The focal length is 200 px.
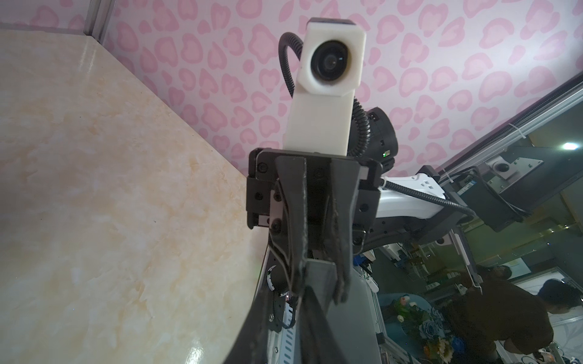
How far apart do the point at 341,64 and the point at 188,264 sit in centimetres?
41.6

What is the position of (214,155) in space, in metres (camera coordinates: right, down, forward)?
(-0.219, -0.074, 0.642)

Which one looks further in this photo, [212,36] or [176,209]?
[212,36]

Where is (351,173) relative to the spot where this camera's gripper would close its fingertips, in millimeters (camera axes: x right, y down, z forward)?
(43, -55, 33)

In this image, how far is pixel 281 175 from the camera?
0.400 ft

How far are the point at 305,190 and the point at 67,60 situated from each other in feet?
2.192

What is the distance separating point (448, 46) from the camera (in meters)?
0.500

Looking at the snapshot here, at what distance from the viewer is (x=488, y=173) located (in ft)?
1.957

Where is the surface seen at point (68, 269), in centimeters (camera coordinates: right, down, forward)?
(-29.7, 11.4, 28.0)

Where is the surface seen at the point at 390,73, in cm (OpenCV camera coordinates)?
(28.3, -26.8, 54.4)

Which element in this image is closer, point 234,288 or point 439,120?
point 234,288

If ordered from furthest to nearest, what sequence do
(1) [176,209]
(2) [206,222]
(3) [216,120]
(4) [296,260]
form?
(3) [216,120] → (2) [206,222] → (1) [176,209] → (4) [296,260]

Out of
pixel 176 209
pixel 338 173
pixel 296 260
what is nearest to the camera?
pixel 296 260

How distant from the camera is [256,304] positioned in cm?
8.0

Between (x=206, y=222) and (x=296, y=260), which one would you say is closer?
(x=296, y=260)

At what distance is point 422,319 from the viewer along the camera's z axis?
1.176 m

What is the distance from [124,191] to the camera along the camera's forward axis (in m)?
0.389

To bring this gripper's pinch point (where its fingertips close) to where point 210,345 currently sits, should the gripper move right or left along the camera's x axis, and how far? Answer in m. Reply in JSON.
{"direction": "left", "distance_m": 0.125}

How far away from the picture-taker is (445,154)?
621 mm

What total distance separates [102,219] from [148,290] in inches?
5.32

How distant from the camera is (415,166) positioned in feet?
2.136

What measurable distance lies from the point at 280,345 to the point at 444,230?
1.243 feet

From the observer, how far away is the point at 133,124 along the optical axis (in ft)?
1.616

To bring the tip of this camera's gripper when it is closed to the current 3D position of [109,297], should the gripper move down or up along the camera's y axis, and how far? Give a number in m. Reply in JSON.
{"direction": "down", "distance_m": 0.106}

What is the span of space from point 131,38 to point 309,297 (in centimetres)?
81.8

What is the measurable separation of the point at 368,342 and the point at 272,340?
0.409 metres

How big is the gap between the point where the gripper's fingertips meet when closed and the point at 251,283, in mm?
424
